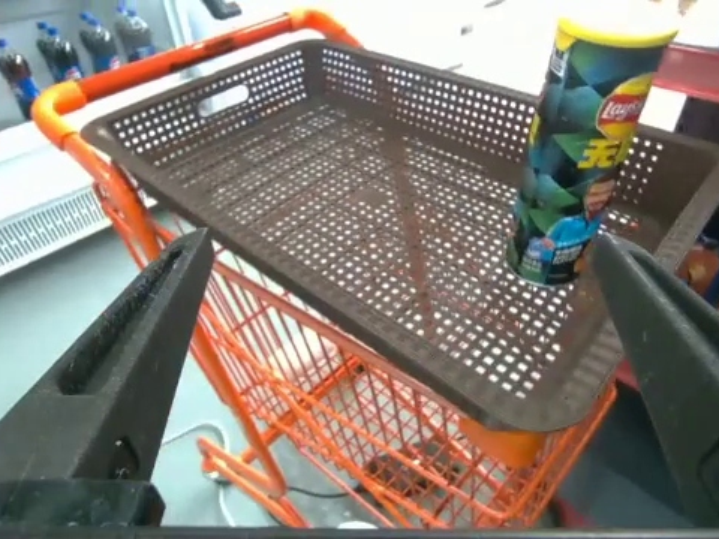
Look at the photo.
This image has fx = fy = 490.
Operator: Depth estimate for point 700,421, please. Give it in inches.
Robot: about 3.4 inches
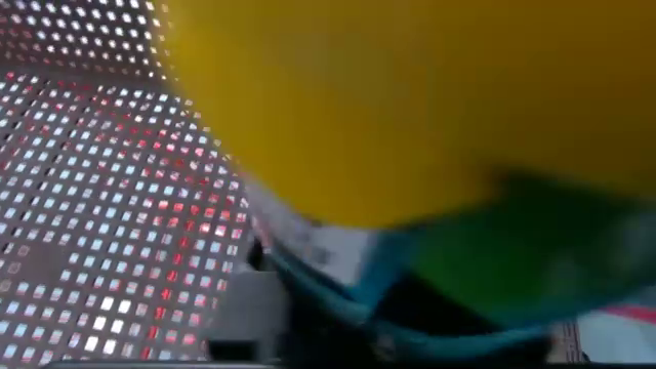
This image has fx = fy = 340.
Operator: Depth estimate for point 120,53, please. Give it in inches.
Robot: about 9.5 inches
